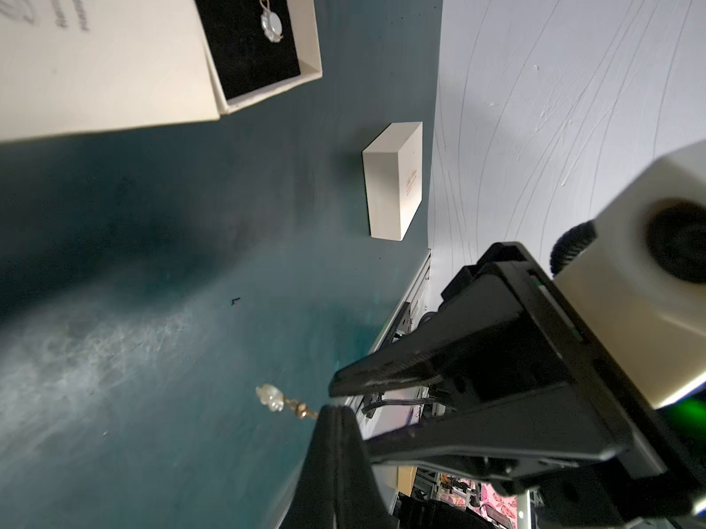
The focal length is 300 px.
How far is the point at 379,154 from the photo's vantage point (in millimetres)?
272

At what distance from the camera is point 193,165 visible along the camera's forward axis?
0.400 feet

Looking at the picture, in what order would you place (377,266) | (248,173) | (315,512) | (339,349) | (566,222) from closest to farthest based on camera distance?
(315,512)
(248,173)
(339,349)
(377,266)
(566,222)

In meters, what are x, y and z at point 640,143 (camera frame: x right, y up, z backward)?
(0.449, 0.178, -0.489)

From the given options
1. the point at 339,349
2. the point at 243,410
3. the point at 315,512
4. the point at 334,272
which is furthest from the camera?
the point at 339,349

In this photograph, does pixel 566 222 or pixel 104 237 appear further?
pixel 566 222

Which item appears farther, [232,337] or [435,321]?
[232,337]

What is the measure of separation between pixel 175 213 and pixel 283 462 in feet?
0.671

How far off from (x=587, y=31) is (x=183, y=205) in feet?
2.048

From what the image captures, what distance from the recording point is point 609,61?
0.465 meters

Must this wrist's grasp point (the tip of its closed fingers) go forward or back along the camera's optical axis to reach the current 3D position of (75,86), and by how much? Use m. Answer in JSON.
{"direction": "back", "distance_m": 0.040}

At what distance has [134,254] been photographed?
0.106m

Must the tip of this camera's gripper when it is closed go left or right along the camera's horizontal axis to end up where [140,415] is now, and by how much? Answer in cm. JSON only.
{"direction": "left", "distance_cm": 8.2}

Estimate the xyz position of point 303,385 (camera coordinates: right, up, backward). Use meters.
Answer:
(-0.041, -0.092, -0.245)

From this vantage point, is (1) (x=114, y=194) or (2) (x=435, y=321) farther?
(2) (x=435, y=321)

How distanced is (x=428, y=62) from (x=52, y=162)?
1.571ft

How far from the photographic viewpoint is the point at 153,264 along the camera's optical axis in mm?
114

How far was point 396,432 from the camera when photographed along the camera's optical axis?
119 millimetres

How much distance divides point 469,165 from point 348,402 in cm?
47.3

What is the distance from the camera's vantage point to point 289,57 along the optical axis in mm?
134

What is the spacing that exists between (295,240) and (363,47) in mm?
171

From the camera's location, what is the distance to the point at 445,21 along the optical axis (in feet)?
1.685

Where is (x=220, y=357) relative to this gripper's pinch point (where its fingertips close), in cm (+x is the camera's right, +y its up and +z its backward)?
(-6.5, 0.1, -5.9)

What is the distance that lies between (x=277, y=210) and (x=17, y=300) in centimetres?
11.7

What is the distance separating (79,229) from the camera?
0.089m

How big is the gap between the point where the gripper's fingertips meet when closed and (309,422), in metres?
0.193

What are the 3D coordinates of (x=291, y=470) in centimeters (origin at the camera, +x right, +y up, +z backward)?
(-5.2, -16.2, -25.3)
